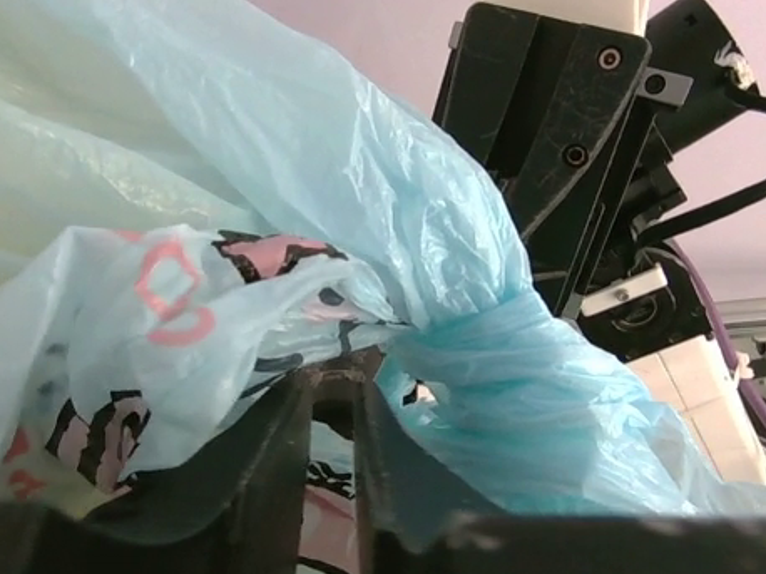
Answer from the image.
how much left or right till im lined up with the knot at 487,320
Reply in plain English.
Laterally, the knot at 487,320 lies away from the gripper tips by 3.2 centimetres right.

